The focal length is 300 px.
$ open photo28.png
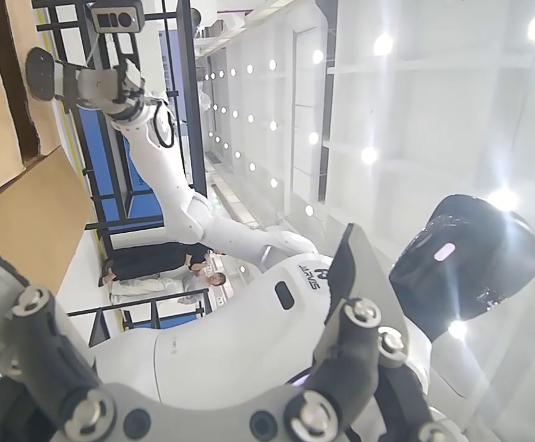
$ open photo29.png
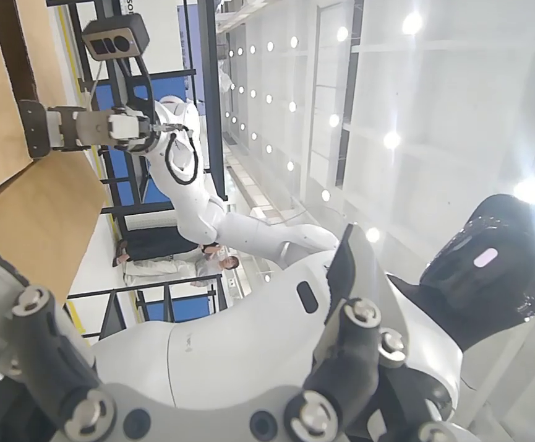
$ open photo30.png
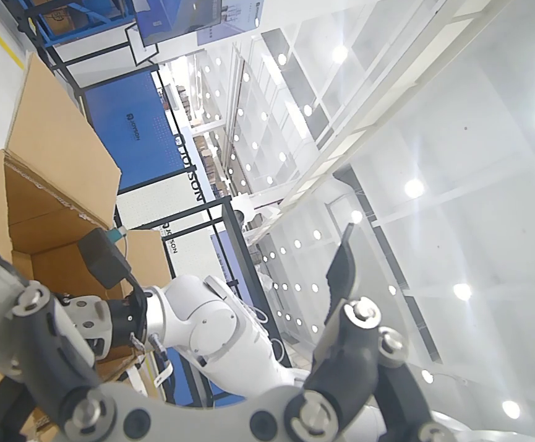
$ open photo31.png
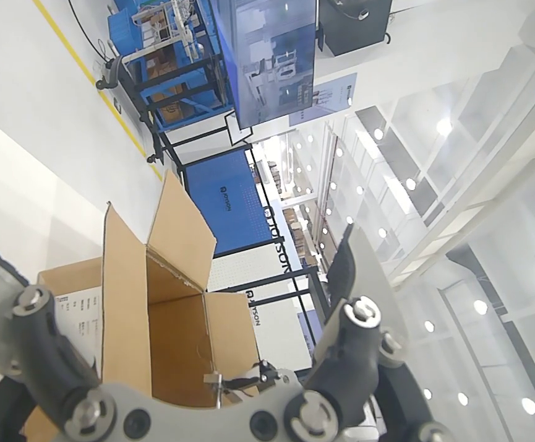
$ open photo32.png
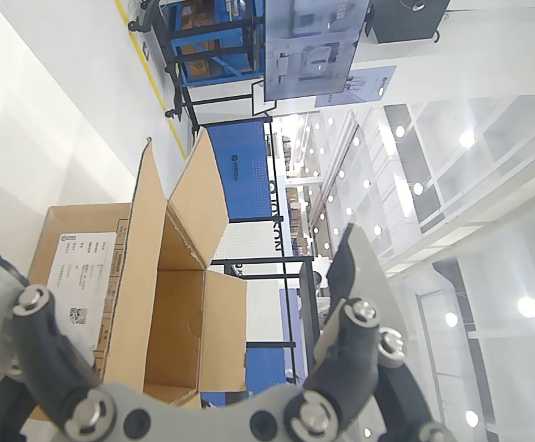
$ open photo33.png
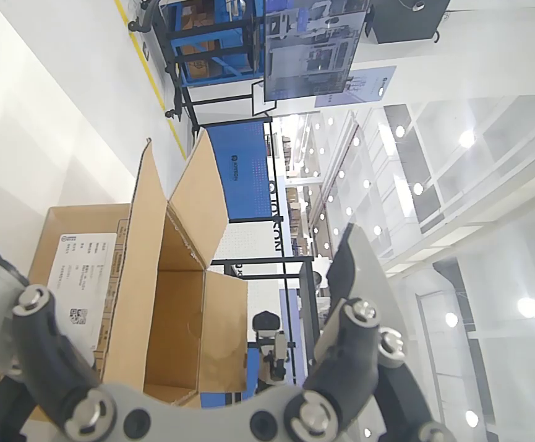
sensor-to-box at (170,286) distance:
58.6 cm.
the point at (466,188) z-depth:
483.0 cm.
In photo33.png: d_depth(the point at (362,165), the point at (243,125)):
208.1 cm.
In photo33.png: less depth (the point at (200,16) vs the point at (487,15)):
The point at (200,16).
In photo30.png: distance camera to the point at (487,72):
421.5 cm.
